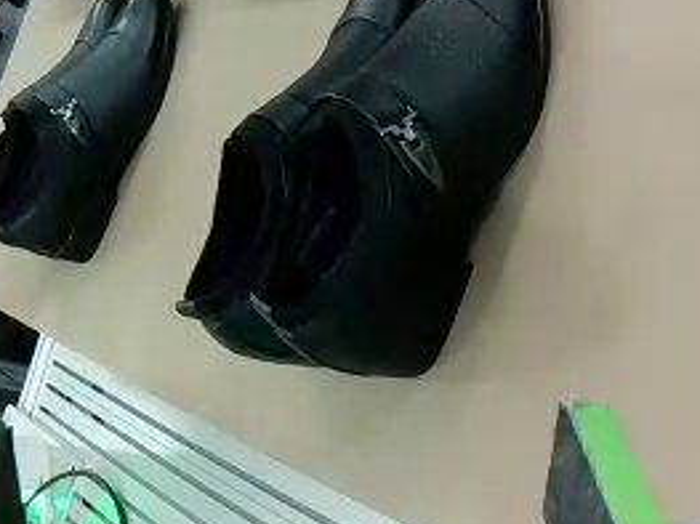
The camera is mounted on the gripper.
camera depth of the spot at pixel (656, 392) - 41.4 cm
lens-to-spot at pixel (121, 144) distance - 82.2 cm
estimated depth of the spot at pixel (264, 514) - 79.5 cm
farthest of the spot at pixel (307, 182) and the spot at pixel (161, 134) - The spot at pixel (161, 134)
